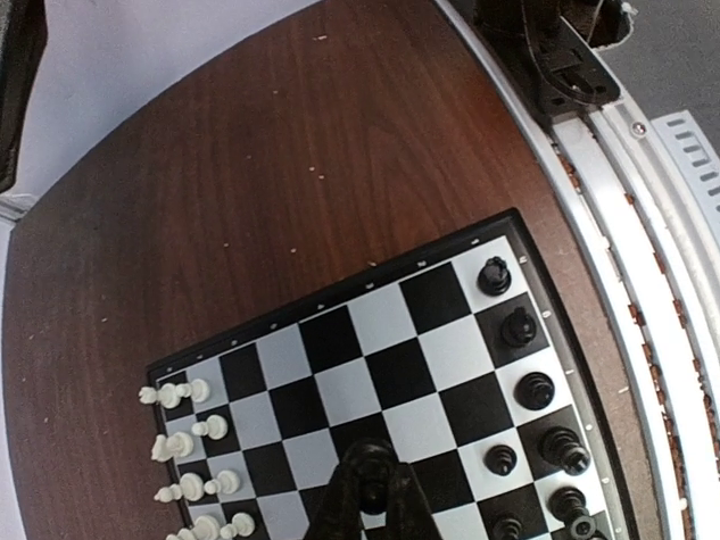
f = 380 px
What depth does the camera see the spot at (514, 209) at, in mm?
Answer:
200 mm
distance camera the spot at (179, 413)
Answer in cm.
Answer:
24 cm
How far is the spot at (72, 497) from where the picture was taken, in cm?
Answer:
28 cm
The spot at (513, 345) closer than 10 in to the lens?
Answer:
yes
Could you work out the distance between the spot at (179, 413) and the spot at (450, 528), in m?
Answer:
0.19 m
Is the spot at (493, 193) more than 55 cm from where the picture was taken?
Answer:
no
